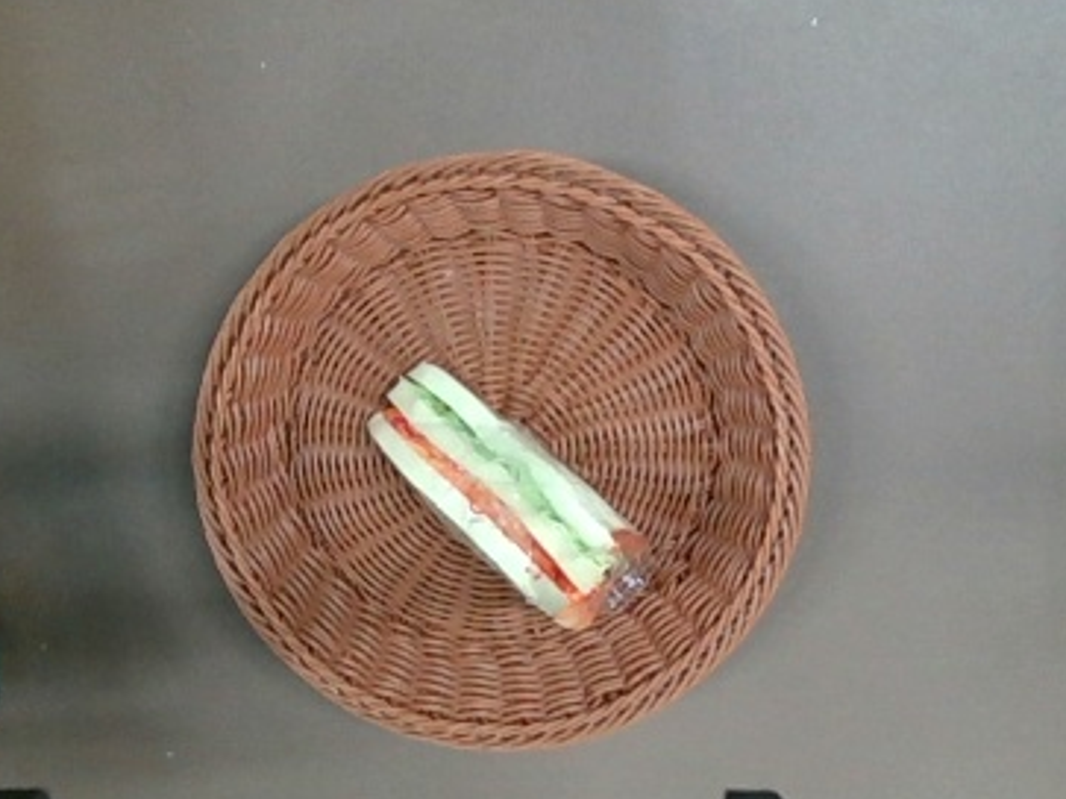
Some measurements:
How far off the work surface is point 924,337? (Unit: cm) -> 0.0
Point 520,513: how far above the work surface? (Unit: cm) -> 10.1
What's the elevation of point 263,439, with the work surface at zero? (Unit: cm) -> 2.7
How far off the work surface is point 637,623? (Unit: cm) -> 2.5
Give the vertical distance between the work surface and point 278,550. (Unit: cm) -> 3.3
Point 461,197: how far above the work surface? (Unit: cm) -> 4.6
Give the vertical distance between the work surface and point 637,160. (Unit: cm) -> 0.0
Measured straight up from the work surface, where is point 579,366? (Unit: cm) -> 1.8
